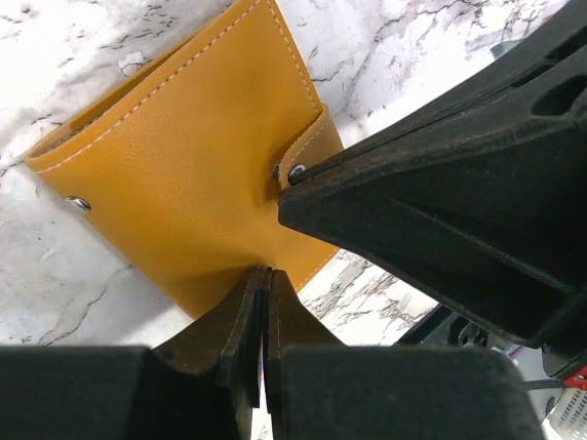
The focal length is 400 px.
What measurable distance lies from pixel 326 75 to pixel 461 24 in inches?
3.38

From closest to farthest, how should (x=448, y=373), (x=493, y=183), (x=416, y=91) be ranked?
1. (x=448, y=373)
2. (x=493, y=183)
3. (x=416, y=91)

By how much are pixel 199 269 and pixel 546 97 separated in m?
0.10

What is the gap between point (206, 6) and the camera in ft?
0.39

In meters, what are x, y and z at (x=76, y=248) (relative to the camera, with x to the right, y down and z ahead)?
(-0.066, 0.009, 0.120)

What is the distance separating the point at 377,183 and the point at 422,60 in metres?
0.11

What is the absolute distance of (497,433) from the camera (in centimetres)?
2.9

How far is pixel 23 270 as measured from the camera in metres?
0.11

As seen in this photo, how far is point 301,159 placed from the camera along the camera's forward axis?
0.13 meters

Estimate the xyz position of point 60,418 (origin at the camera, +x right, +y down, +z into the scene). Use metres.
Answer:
(-0.017, 0.015, 0.029)

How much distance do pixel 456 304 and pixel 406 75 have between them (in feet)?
0.37

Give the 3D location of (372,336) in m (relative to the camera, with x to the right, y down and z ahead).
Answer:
(0.049, 0.073, 0.252)

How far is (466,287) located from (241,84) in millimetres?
87

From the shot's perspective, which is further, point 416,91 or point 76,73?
point 416,91

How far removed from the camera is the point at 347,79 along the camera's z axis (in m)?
0.16

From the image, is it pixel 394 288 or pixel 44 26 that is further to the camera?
pixel 394 288

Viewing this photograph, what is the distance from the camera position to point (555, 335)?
4.05 inches

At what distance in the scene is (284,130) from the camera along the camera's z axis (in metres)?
0.13

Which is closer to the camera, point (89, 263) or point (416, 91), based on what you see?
point (89, 263)

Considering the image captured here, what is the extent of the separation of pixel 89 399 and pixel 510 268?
10.8 centimetres

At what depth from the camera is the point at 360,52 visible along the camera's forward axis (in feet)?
0.53

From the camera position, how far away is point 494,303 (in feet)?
0.36

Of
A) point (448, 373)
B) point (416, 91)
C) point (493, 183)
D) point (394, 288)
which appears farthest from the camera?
point (394, 288)
